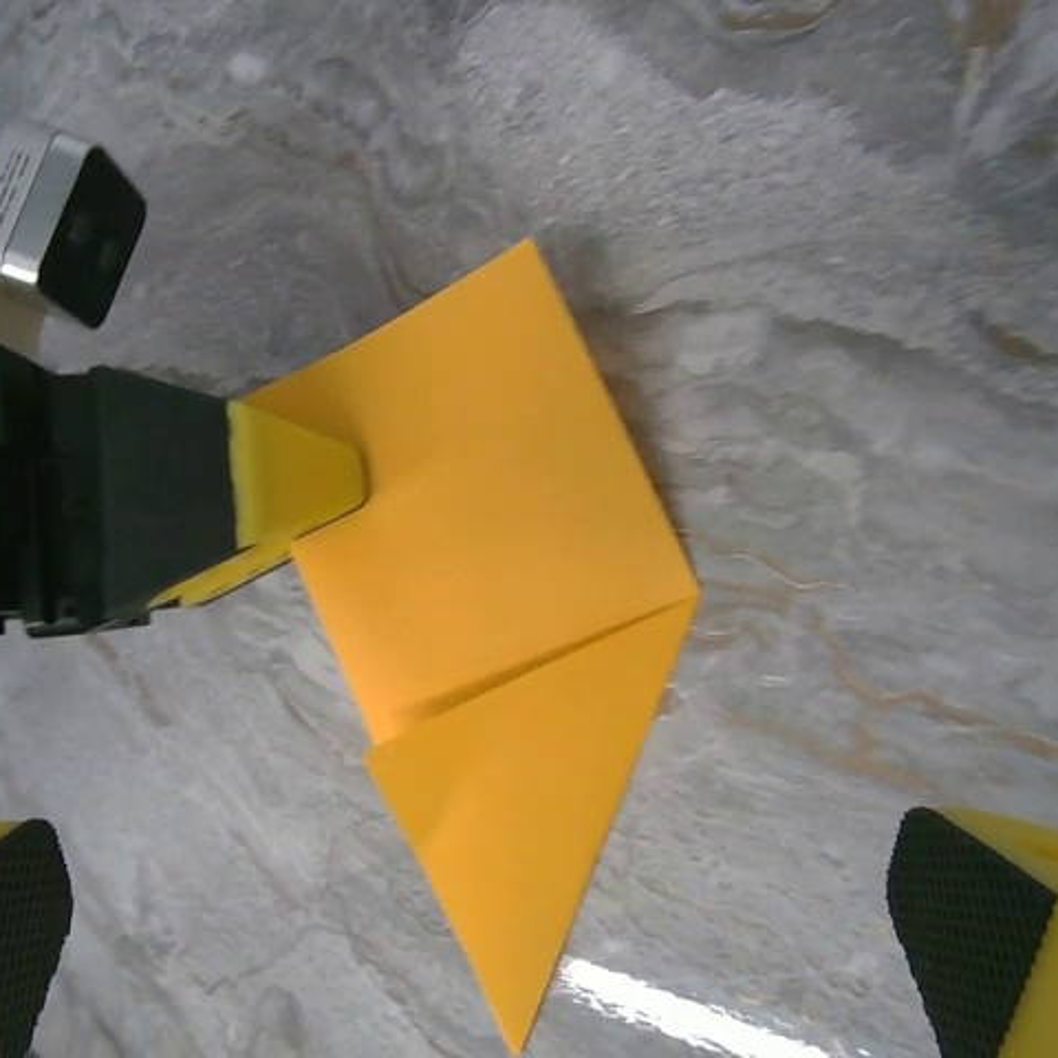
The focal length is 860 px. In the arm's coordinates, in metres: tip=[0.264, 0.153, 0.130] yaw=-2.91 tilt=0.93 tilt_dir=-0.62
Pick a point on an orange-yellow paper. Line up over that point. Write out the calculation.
Orange-yellow paper: at (503, 596)
Going straight down, the gripper lands at: (850, 778)
Offset right in the image ≈ -0.078 m
Offset up in the image ≈ 0.046 m
Image right, in the arm's axes = (cos(yaw), sin(yaw)) = (cos(-2.91), sin(-2.91)) = (-0.973, -0.230)
Image up, in the arm's axes = (-sin(yaw), cos(yaw)) = (0.230, -0.973)
Move = offset right × image right + offset up × image up = -0.078 × (-0.973, -0.230) + 0.046 × (0.230, -0.973) = (0.086, -0.027) m
New position = tip + move = (0.264, 0.153) + (0.086, -0.027) = (0.350, 0.126) m
Length of the move = √(0.086² + (-0.027)²) = 0.090 m
Lined up already (within 0.02 m)? 0.090 ≥ 0.02, so no
